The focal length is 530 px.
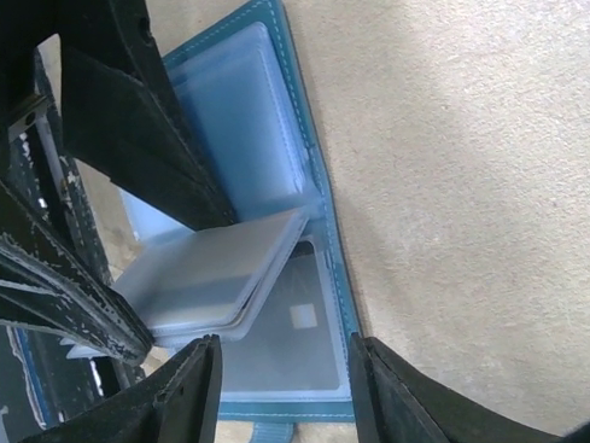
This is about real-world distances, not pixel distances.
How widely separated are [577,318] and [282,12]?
13.9cm

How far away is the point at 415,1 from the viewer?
0.548 ft

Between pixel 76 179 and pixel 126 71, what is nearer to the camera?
pixel 126 71

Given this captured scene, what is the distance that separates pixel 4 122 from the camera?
0.572ft

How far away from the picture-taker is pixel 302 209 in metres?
0.19

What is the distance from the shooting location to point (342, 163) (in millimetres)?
187

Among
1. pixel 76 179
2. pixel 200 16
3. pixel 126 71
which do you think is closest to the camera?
pixel 126 71

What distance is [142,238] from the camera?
24.1cm

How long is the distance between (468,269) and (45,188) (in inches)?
9.40

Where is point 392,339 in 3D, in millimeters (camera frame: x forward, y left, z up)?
(182, -34, -41)

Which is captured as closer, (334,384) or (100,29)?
(100,29)

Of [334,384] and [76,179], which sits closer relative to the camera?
[334,384]

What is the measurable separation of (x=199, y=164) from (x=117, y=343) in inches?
2.73

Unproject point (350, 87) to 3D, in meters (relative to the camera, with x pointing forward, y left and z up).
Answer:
(0.183, -0.019, 0.046)

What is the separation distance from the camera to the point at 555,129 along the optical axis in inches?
5.81

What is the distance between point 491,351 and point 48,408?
0.27 metres

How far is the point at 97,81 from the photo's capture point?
0.18 m

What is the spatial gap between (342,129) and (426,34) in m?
0.04

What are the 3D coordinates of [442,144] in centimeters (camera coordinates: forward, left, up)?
(16.6, -4.7, 2.4)

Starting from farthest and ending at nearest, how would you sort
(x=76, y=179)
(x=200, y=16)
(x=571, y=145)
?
(x=76, y=179) → (x=200, y=16) → (x=571, y=145)

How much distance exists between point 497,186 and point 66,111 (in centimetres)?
15.4

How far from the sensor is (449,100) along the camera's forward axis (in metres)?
0.16

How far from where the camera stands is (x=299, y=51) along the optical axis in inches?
7.59
